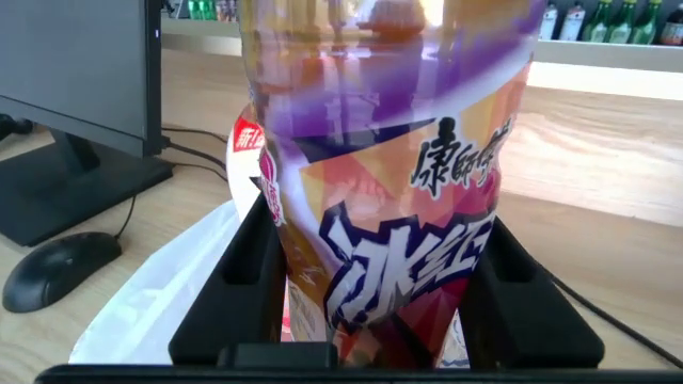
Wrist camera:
Query: Order the point at x=376, y=276 and the point at x=619, y=360 by distance to the camera: which is closest?
Result: The point at x=376, y=276 sits closer.
Query: Give the depth of the point at x=129, y=250 relative to the camera.
Result: The camera is 33.6cm from the point at x=129, y=250.
Query: Looking at this photo, would you say the point at x=210, y=206 is nearer to the camera than the point at x=218, y=64? (Y/N)
Result: Y
Query: The point at x=510, y=154 closer than 90cm to the lens? (Y/N)
Result: Y
Query: From where this photo was taken, how far away is the point at x=653, y=141?
Result: The depth is 33.4cm.
